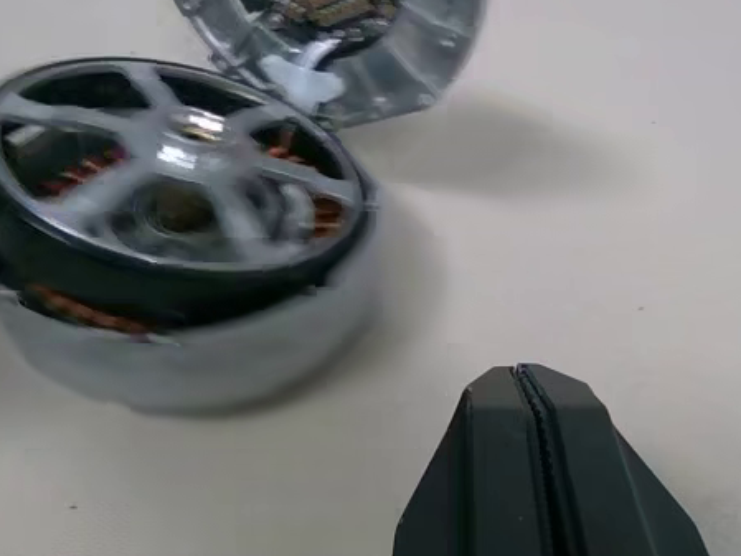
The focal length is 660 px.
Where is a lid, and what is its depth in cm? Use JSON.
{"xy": [416, 37], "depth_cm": 18.2}
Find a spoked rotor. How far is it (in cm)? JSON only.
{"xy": [167, 169], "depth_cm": 14.3}
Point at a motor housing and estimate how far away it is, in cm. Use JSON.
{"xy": [192, 357], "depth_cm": 13.8}
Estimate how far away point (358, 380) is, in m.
0.16
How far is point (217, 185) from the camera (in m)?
0.14
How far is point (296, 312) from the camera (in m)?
0.14
